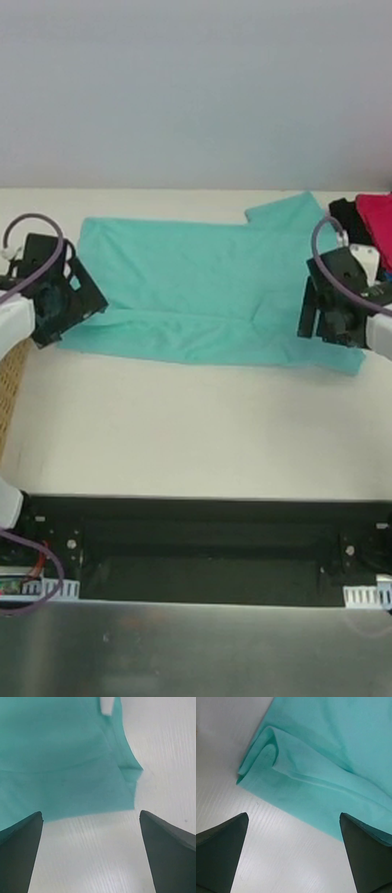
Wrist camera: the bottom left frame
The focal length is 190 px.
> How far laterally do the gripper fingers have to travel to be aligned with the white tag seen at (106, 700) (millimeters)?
17 millimeters right or so.
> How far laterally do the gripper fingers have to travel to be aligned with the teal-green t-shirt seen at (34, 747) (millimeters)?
68 millimeters left or so.
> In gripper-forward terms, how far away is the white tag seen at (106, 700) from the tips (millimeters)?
About 138 millimeters along the axis.
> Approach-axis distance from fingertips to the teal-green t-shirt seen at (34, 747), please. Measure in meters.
0.101 meters or so.
